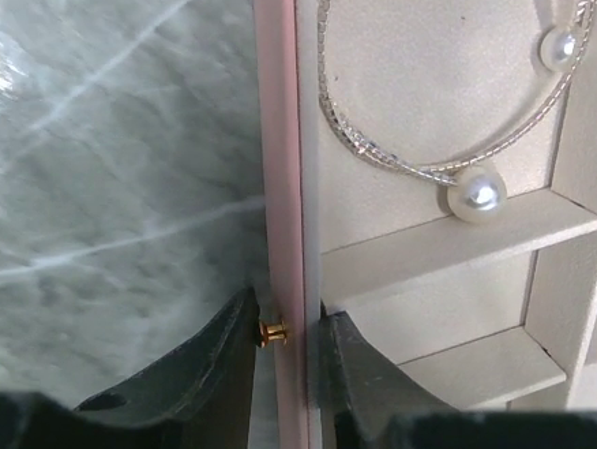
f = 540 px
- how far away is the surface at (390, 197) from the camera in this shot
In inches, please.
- 5.9 inches
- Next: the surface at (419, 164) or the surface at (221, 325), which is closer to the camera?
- the surface at (221, 325)
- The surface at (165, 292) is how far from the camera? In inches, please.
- 5.7 inches
